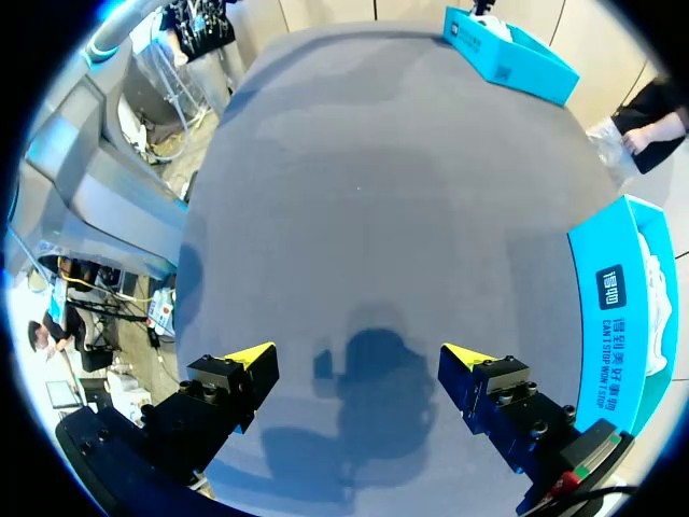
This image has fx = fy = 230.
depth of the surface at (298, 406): 23 centimetres
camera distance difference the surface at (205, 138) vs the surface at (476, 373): 136 centimetres
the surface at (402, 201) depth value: 28 centimetres
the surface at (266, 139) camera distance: 33 centimetres
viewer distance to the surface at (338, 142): 31 centimetres
